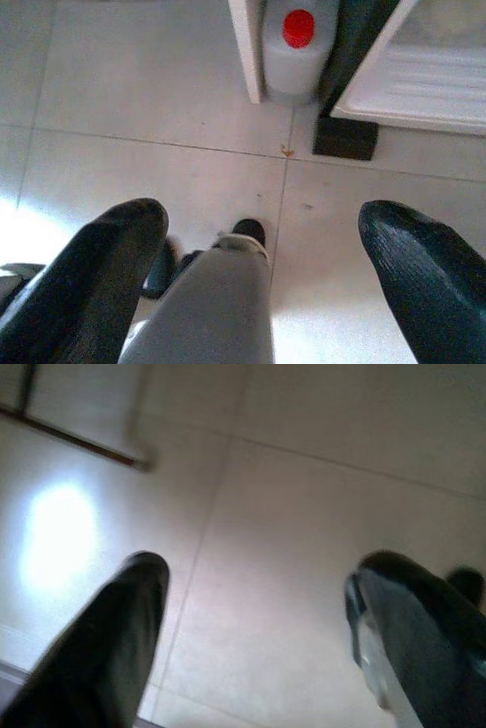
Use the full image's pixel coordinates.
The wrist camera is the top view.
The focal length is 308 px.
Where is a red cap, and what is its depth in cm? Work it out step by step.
Position in the image: (298, 44)
Edges: (282, 28), (314, 28)
Apparent size = 314 - 282 = 32 px
True size ≈ 4.1 cm
Depth = focal length × true size / apparent size = 308 × 4.1 / 32 = 39.5 cm
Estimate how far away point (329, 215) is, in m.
0.603
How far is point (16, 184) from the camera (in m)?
0.671
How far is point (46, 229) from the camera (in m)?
0.658
